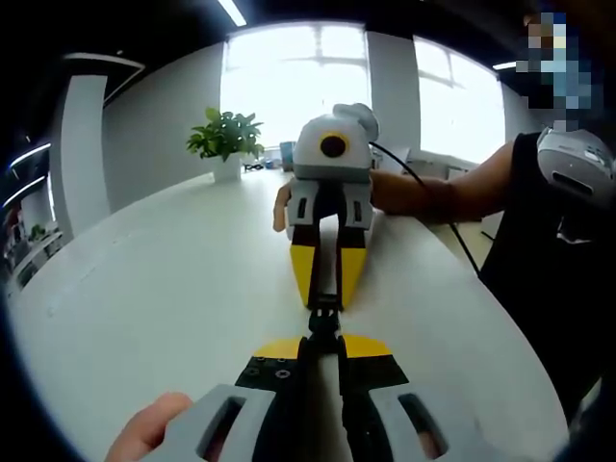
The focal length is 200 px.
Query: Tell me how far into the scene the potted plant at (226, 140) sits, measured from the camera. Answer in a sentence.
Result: The estimated depth of the potted plant at (226, 140) from the camera is 0.721 metres.
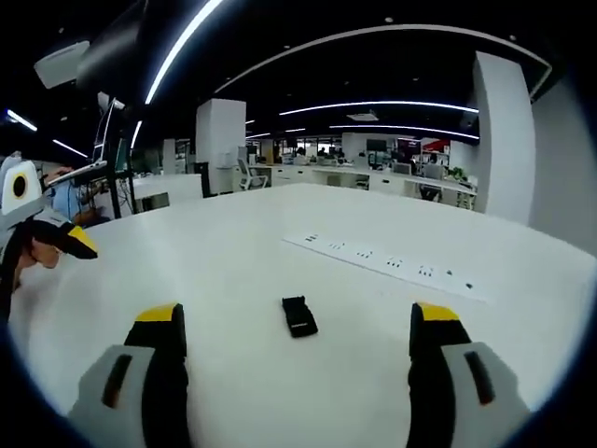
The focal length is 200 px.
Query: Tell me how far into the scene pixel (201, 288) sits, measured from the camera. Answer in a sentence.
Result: The estimated depth of pixel (201, 288) from the camera is 0.173 metres.
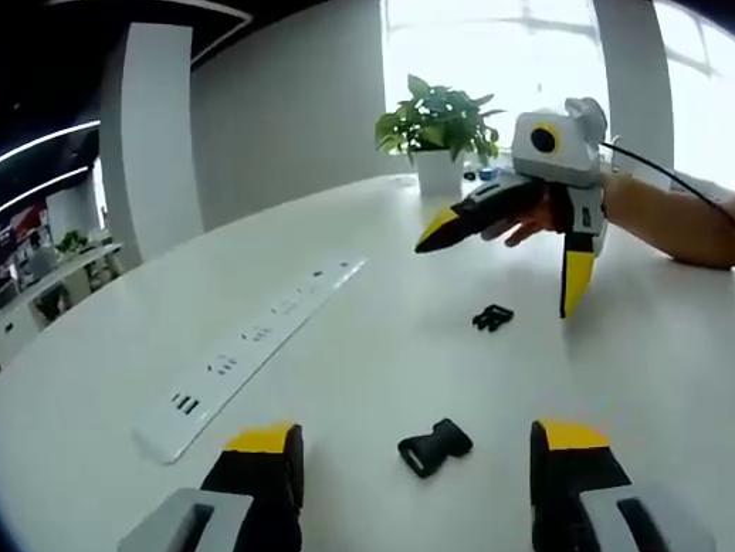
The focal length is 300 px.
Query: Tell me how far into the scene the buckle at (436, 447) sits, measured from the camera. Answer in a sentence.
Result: The estimated depth of the buckle at (436, 447) from the camera is 0.113 metres.
